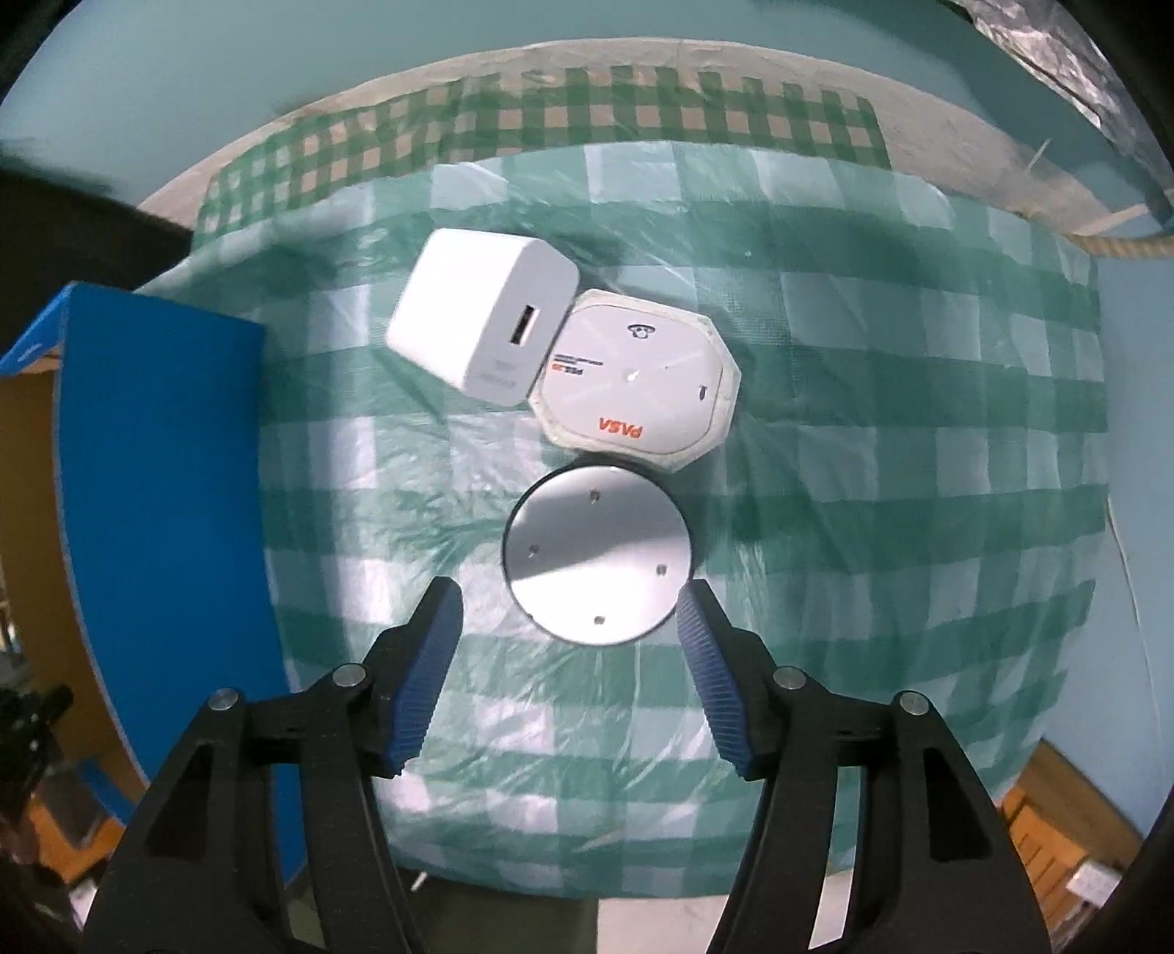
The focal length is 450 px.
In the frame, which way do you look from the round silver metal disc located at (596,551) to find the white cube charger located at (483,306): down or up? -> up
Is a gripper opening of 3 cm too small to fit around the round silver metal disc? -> yep
